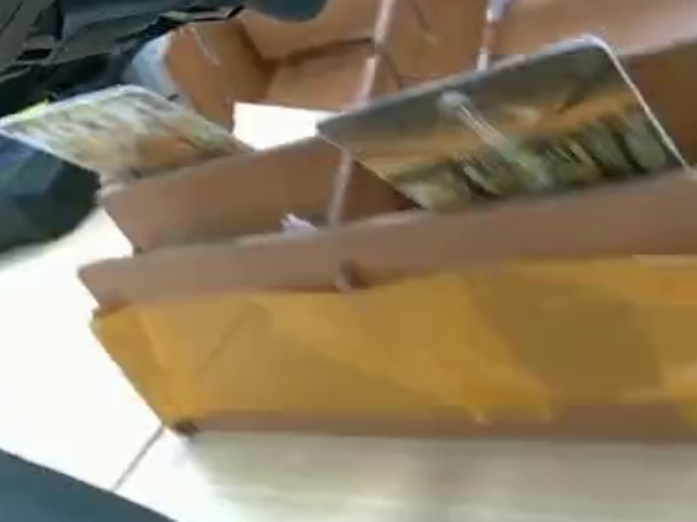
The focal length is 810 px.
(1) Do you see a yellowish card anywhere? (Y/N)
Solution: Y
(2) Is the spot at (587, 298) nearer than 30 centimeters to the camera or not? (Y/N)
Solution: Y
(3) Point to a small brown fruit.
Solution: no small brown fruit in view
